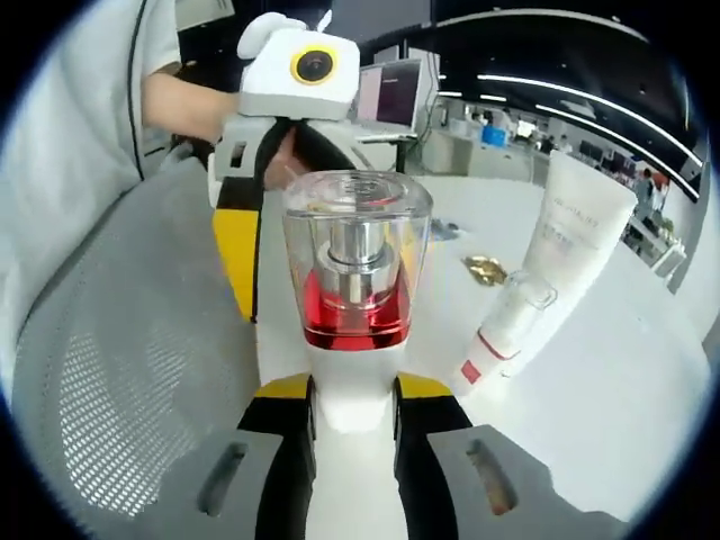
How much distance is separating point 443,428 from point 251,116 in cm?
19.2

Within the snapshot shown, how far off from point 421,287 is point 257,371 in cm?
20.2

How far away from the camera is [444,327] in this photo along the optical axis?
9.02 inches

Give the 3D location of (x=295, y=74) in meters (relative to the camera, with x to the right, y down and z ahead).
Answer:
(-0.036, -0.116, 0.102)

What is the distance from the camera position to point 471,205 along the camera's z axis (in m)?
0.52

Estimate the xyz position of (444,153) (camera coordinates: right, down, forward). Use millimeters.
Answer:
(1404, -1864, 3260)

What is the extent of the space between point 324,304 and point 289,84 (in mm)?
131

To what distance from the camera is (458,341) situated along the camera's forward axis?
0.21 m

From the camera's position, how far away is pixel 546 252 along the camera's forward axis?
10.5cm

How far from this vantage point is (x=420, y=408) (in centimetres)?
7.6

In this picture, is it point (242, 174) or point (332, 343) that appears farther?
point (242, 174)

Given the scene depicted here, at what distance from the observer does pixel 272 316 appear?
23.9 cm

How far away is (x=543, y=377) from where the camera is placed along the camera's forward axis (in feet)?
0.55

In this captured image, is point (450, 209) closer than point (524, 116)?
Yes

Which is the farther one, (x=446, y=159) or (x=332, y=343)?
(x=446, y=159)

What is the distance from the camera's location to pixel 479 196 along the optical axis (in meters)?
0.58

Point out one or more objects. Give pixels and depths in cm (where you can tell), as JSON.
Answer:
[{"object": "small clear-capped bottle", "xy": [506, 320]}, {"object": "grey mesh chair", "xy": [101, 338]}, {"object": "tall white tube", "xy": [578, 242]}, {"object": "crumpled gold wrapper", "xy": [486, 269], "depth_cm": 30.8}]

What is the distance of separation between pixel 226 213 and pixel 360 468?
0.18 m
